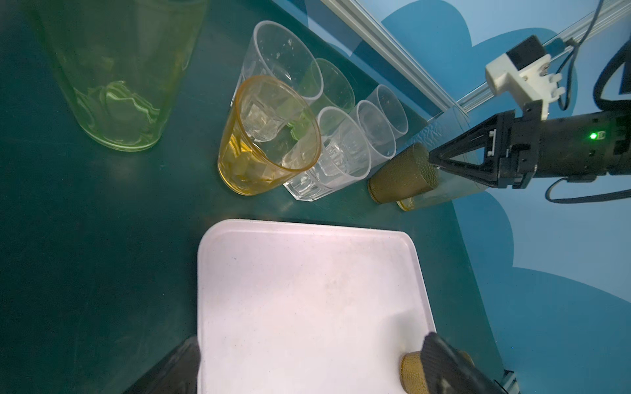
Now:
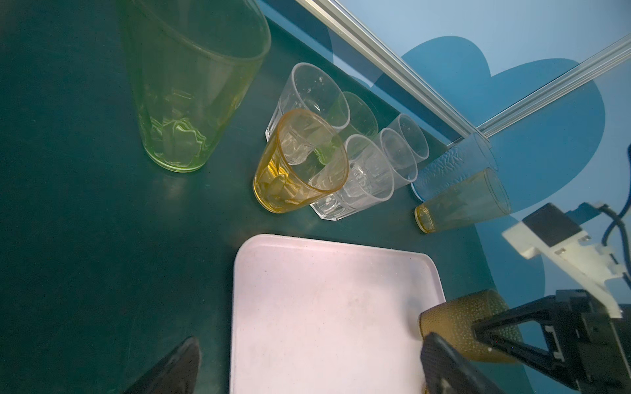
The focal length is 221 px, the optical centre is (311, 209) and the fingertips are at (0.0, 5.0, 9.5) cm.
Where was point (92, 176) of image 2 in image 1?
[7, 157]
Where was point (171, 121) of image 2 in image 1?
[98, 87]
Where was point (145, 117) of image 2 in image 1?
[63, 82]
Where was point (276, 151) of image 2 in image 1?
[236, 124]
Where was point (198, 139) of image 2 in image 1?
[139, 107]
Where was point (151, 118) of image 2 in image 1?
[71, 83]
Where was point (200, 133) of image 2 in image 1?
[141, 100]
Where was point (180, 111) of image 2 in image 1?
[107, 73]
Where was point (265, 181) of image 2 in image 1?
[228, 160]
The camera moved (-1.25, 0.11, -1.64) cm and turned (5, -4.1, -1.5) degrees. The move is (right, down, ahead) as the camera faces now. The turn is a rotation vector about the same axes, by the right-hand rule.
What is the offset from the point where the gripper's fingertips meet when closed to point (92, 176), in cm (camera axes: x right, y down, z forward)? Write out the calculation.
Match in image 1: (7, 157)
Lens distortion: small
Without the rotation = (7, 157) rotated by (-5, 4.1, 1.5) degrees = (54, 174)
Disparity in x = 54 - 92 = -38 px
Pixels from centre = 54 - 311 = -257 px
Depth = (focal length · move right - pixels from centre · move ahead) / disparity = (221 · (-1.25) - (-257) · (-1.64)) / (-38) = (-276.25 - 421.48) / (-38) = -697.73 / (-38) = 18.4 cm
Right of the camera = (x - centre x) · depth / focal length = (92 - 311) · 18.4 / 221 = -18.2 cm
Down from the camera = (y - centre y) · depth / focal length = (176 - 209) · 18.4 / 221 = -2.7 cm
Offset = (right, down, depth) - fingertips = (-18.2, -2.7, 18.4) - (0.0, 5.0, 9.5) = (-18.2, -7.7, 8.9) cm
Between the fingers? no
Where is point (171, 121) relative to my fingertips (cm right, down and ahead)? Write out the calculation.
Match in image 1: (98, 87)
Lens distortion: small
Without the rotation = (98, 87) rotated by (-5, 4.1, 1.5) degrees = (137, 113)
Disparity in x = 137 - 171 = -34 px
Pixels from centre = 137 - 311 = -174 px
Depth = (focal length · move right - pixels from centre · move ahead) / disparity = (221 · (-1.25) - (-174) · (-1.64)) / (-34) = (-276.25 - 285.36) / (-34) = -561.61 / (-34) = 16.5 cm
Right of the camera ≈ -10.5 cm
Down from the camera ≈ -6.2 cm
Offset = (right, down, depth) - fingertips = (-10.5, -6.2, 16.5) - (0.0, 5.0, 9.5) = (-10.5, -11.2, 7.0) cm
Between the fingers? no
